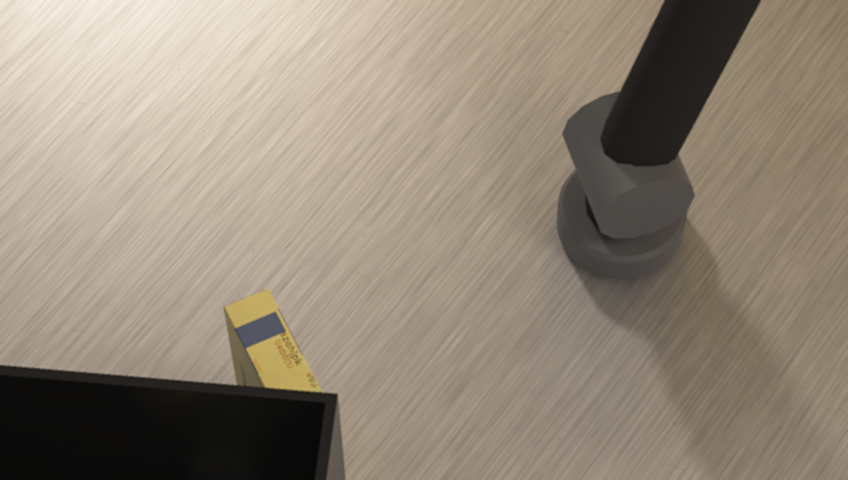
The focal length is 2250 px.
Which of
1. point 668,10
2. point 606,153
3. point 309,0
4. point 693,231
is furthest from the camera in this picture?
point 309,0

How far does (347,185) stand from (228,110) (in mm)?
134

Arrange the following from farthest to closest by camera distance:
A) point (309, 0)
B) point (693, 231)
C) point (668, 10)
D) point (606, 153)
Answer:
1. point (309, 0)
2. point (693, 231)
3. point (606, 153)
4. point (668, 10)

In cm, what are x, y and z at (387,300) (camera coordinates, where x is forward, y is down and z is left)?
(191.5, 5.1, 3.1)

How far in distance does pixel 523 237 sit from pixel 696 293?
156 mm

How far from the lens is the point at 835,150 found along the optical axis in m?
1.989

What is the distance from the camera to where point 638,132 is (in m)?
1.789

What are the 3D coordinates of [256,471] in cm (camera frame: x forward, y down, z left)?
(173.0, 17.8, 12.9)

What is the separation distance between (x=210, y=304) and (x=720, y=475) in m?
0.451

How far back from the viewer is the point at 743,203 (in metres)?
1.962

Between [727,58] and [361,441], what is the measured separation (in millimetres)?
433

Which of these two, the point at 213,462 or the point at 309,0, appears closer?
the point at 213,462

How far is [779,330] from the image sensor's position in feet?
6.221

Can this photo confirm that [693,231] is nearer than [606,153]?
No

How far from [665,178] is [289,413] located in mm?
383

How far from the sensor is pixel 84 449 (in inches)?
68.01

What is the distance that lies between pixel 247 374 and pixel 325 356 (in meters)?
0.159

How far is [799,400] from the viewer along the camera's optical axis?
6.108 ft

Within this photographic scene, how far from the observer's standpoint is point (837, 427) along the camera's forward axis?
1849 millimetres

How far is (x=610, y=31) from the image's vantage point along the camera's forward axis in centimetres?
205.9

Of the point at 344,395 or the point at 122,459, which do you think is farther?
the point at 344,395

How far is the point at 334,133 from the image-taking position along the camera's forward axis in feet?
6.573

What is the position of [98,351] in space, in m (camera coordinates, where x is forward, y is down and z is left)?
(1.892, 0.094, 0.273)
